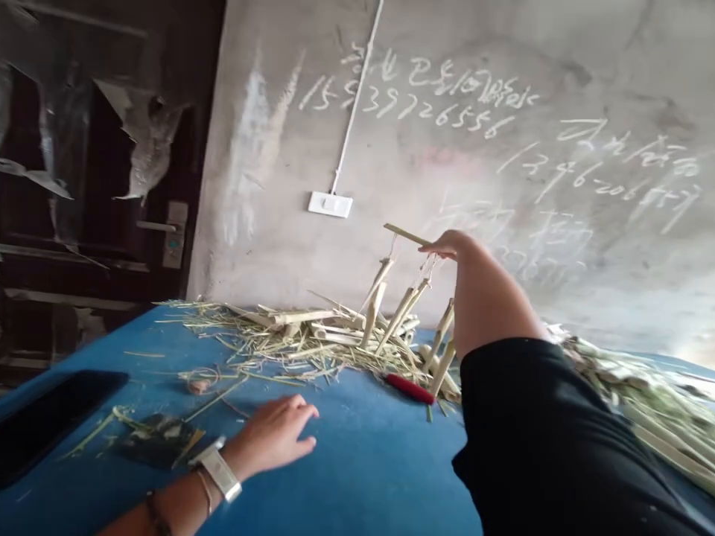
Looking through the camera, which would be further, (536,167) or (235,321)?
(536,167)

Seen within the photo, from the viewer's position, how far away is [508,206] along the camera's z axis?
824mm

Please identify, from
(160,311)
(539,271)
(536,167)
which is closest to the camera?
(160,311)

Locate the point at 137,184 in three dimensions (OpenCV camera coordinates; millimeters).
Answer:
(-621, -314, 560)

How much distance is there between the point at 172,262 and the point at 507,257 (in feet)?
4.00

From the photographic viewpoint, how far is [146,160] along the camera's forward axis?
22.92 inches

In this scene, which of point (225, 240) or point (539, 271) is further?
point (539, 271)

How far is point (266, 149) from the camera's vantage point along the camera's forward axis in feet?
1.93

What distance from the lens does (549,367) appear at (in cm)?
18.0

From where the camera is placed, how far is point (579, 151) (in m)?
0.81

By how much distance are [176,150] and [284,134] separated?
40.5 cm

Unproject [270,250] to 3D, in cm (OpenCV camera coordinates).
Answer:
(-27.0, -7.1, 68.1)

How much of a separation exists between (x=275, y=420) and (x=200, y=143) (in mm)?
1004

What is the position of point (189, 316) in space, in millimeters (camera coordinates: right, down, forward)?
(-443, 172, 545)

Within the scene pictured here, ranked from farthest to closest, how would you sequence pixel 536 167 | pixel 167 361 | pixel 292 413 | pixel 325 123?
pixel 536 167
pixel 325 123
pixel 167 361
pixel 292 413

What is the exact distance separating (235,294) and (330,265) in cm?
33.7

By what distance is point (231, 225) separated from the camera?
626 mm

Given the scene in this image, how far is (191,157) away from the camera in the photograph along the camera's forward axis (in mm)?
693

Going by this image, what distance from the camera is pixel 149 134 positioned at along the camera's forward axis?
1.927ft

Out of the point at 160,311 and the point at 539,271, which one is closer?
the point at 160,311

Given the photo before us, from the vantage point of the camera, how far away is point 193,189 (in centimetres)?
72.9

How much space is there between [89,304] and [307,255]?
0.88m

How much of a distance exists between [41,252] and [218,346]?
954 millimetres
